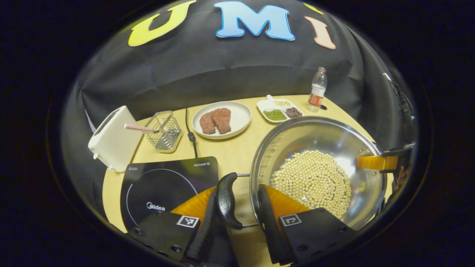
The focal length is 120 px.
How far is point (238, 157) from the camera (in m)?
0.305
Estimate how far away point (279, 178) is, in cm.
19.7
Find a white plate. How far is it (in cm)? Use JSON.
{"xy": [241, 114], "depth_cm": 44.0}
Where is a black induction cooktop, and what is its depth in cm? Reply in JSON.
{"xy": [162, 184], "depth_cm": 19.5}
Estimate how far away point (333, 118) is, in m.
0.405
